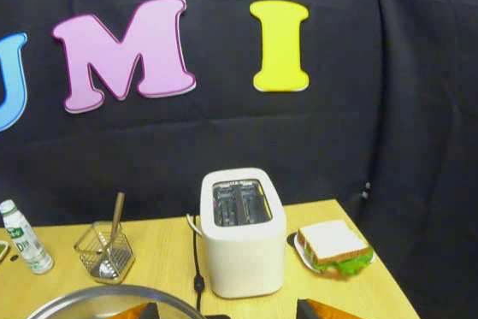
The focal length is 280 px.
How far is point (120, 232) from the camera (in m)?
0.55
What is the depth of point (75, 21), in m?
0.56
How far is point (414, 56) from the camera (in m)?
0.62
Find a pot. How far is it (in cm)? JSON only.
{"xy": [87, 305], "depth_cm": 31.0}
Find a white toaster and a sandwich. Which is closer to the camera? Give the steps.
White toaster: pixel (243, 220), depth ≈ 41.9 cm
Sandwich: pixel (330, 243), depth ≈ 48.9 cm
Compare the depths: 41.9 < 48.9
Closer to the camera: white toaster
